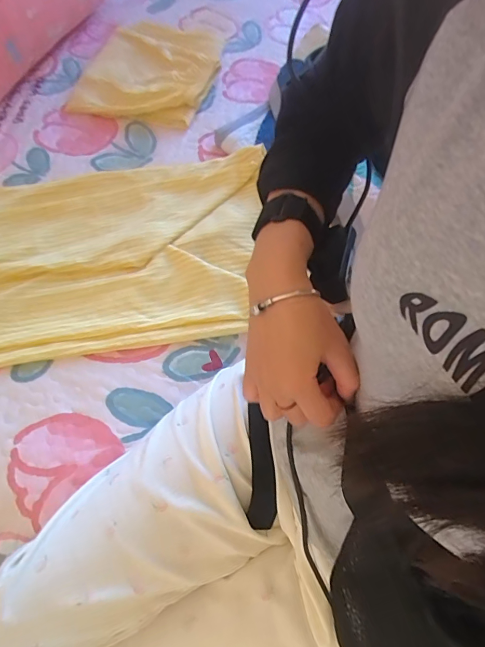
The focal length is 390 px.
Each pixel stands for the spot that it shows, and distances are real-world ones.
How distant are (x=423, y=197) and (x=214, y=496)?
1.080ft

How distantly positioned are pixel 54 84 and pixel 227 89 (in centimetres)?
34.1

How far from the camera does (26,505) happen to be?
1.527 feet

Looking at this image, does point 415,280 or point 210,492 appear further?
point 210,492

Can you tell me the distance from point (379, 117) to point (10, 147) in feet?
2.110

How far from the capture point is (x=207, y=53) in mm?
842

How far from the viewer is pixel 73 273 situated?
58.3 cm

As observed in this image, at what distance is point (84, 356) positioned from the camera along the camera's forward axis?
0.539 meters

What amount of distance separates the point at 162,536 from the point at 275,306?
252mm

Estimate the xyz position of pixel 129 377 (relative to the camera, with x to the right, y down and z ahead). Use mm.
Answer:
(-154, 74, 537)

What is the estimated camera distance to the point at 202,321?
0.563m

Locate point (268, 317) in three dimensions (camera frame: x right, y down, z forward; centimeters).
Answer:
(1.9, -0.5, 29.6)

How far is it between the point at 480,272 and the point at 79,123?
2.566 ft

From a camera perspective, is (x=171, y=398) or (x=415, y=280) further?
(x=171, y=398)

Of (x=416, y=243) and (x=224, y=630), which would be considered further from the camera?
(x=224, y=630)

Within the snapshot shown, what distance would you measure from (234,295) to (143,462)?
26.8 centimetres

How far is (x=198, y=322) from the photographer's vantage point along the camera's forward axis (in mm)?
562

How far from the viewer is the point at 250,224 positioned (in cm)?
63.3

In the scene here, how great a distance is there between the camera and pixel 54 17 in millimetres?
800

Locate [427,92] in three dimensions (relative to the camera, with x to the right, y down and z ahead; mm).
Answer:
(83, -104, 177)

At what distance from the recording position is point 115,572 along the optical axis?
0.361 meters

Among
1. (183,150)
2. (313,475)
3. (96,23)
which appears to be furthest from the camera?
(96,23)

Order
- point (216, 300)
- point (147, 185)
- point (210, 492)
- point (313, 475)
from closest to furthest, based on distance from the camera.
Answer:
1. point (313, 475)
2. point (210, 492)
3. point (216, 300)
4. point (147, 185)
